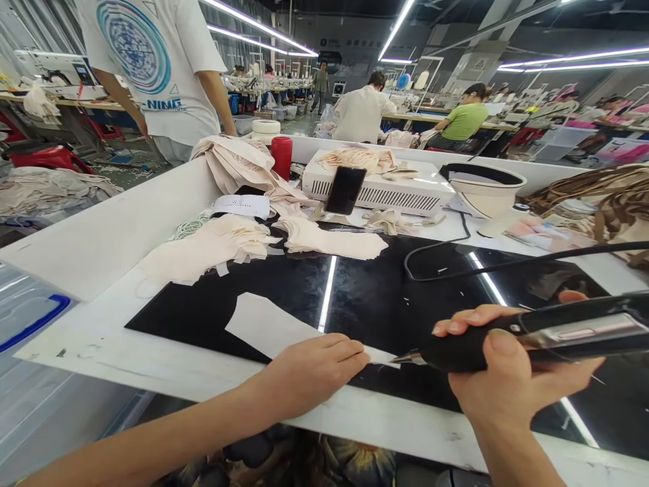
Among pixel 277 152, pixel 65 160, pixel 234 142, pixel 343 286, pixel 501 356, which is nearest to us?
pixel 501 356

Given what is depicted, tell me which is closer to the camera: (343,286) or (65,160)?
(343,286)

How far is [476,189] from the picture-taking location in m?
0.65

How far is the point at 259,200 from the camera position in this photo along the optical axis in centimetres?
49.7

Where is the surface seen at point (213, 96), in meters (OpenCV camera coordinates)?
(-0.443, -0.779, 0.776)

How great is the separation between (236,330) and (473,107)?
10.128 feet

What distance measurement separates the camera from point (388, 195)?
598 mm

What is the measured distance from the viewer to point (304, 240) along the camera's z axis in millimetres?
426

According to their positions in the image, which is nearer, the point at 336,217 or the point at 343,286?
the point at 343,286

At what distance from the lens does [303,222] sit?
47.4 centimetres

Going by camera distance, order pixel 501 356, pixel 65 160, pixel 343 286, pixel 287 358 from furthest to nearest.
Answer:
1. pixel 65 160
2. pixel 343 286
3. pixel 287 358
4. pixel 501 356

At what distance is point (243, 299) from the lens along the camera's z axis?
0.32 m

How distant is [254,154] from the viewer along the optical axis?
1.712 ft

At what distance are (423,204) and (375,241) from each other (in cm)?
24.2

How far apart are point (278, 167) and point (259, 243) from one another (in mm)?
394

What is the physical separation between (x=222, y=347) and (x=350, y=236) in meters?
0.36

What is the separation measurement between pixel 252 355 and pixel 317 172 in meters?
0.54

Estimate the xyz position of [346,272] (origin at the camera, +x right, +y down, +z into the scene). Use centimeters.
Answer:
(3.9, 7.4, 41.6)

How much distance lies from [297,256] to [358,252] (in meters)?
0.13

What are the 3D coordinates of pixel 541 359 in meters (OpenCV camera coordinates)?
(0.164, 0.119, 0.190)

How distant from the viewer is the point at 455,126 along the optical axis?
2.34m

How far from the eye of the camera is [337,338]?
0.26 metres

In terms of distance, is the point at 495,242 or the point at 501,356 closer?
the point at 501,356
